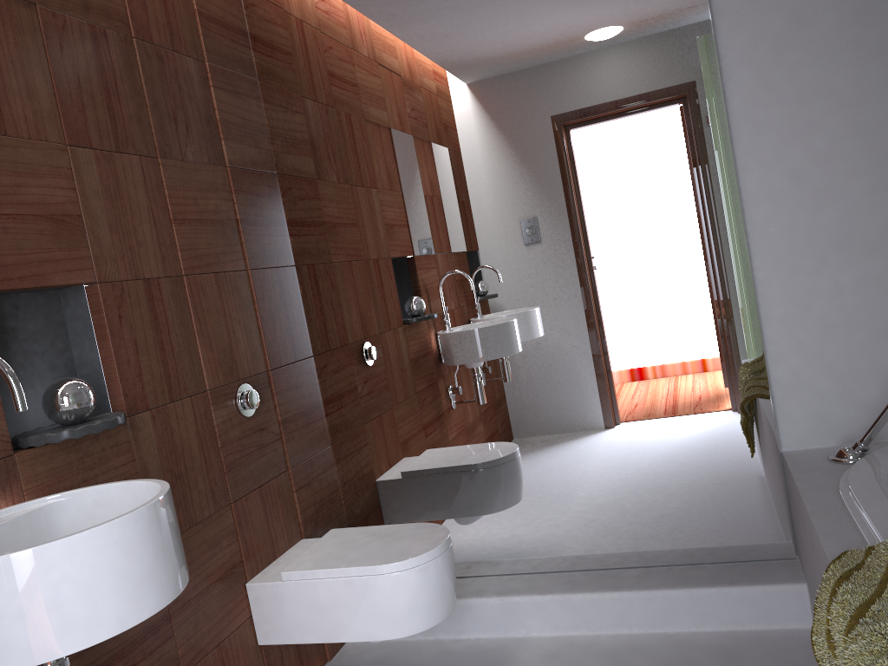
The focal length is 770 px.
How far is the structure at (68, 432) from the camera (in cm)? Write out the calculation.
Edge pixels: (12, 443), (126, 418)
True size ≈ 24.8 cm
Size in pixels = sqrt((126 - 12)^2 + (443 - 418)^2) = 117 px
Depth = focal length * true size / size in pixels = 770 * 24.8 / 117 = 163.2 cm
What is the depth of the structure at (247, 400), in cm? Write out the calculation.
Edge pixels: (247, 383), (247, 417)
True size ≈ 9.9 cm
Size in pixels = 417 - 383 = 34 px
Depth = focal length * true size / size in pixels = 770 * 9.9 / 34 = 224.2 cm
